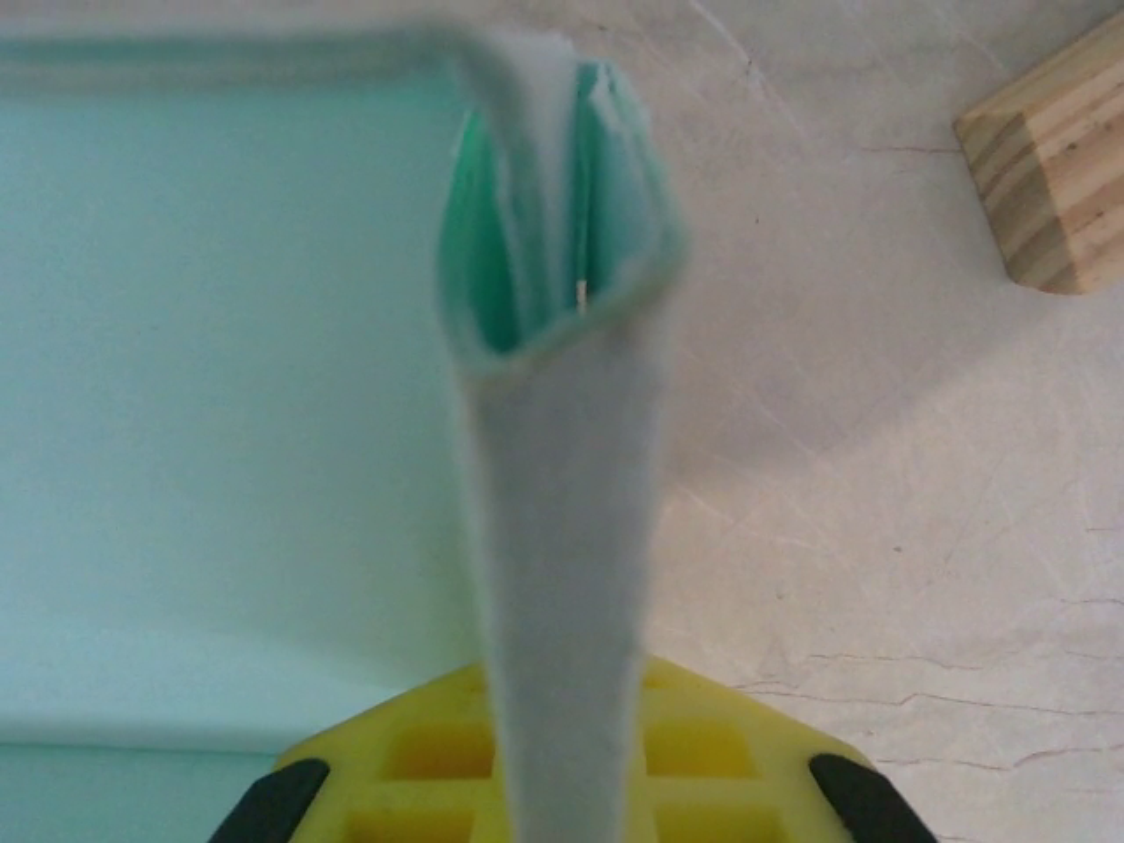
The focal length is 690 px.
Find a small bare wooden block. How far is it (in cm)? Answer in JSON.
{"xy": [1056, 167], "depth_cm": 8.9}
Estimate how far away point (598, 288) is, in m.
0.10
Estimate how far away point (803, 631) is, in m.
0.13
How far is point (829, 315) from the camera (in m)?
0.11
